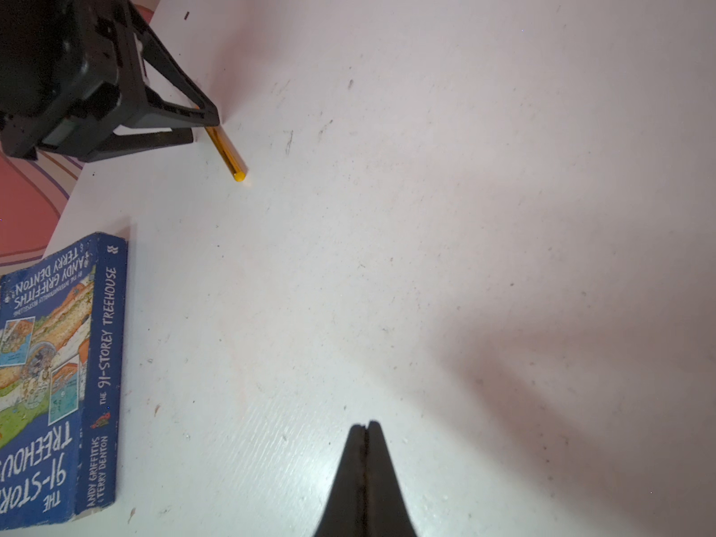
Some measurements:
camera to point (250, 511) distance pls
0.163 meters
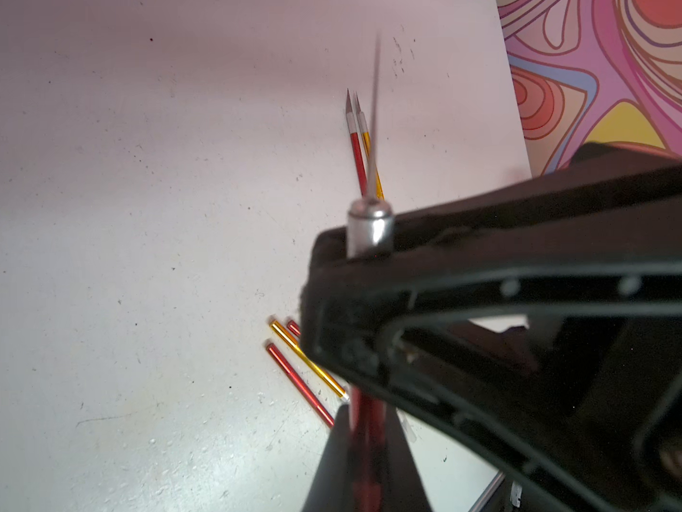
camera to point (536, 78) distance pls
0.574 meters
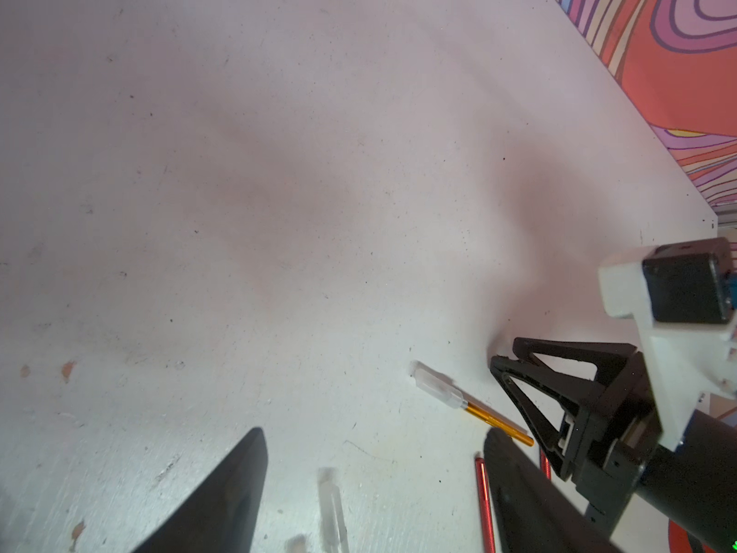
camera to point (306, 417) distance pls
0.177 meters
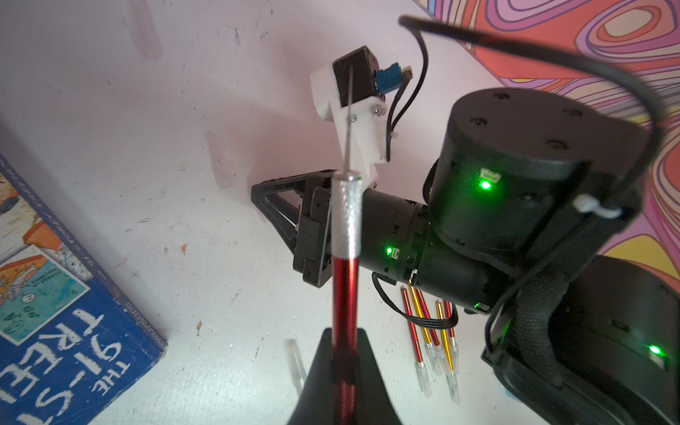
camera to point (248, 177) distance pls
0.230 meters
